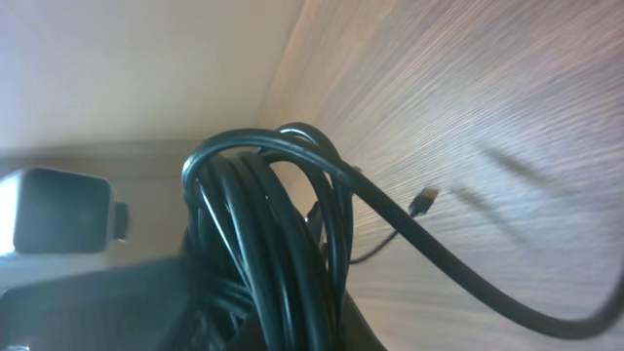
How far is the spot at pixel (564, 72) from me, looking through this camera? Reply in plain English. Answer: Maybe 0.175 meters.
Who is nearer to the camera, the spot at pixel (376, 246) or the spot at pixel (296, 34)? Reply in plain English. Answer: The spot at pixel (376, 246), by the look of it.
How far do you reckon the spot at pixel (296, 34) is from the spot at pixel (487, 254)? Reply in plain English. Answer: About 0.475 meters apart.
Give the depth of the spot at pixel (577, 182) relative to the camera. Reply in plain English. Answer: Maybe 0.173 meters.
